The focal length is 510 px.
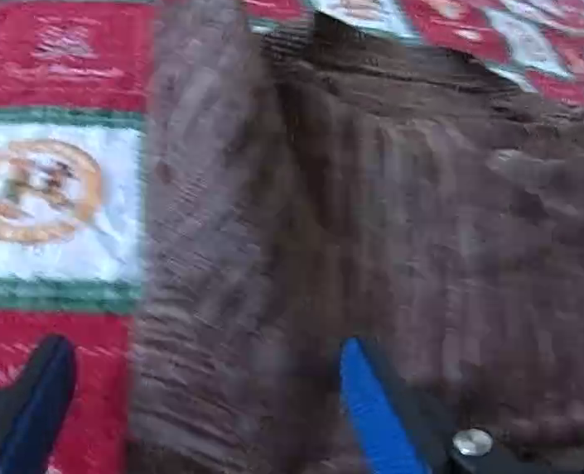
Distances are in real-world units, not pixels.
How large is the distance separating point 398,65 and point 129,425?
0.248 metres

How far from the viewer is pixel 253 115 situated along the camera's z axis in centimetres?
15.0

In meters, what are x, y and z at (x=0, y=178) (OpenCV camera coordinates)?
(-0.103, -0.021, 0.158)

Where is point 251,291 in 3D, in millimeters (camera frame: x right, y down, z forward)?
(-10, 14, 128)

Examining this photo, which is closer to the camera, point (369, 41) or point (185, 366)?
point (185, 366)

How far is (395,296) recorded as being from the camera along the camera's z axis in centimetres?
15.9

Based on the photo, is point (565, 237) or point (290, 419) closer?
point (290, 419)

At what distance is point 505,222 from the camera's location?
0.631ft

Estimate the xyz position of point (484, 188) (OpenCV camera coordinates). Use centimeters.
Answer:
(7.9, -1.9, 19.7)

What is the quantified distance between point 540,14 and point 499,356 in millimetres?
546

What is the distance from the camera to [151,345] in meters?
0.121

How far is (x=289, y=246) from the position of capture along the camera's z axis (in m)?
0.143

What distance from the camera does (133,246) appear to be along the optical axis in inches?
6.23

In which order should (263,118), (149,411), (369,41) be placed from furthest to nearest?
(369,41) → (263,118) → (149,411)

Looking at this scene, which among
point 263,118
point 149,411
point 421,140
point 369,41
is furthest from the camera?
point 369,41

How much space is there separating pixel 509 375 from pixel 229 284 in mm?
98

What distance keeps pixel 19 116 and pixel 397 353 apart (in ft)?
0.550

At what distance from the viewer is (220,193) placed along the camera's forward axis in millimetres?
137

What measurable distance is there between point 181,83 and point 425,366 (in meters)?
0.119

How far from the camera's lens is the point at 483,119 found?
0.256 meters

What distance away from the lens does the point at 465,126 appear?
244 mm

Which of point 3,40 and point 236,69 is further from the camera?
point 3,40

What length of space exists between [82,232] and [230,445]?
0.086 meters
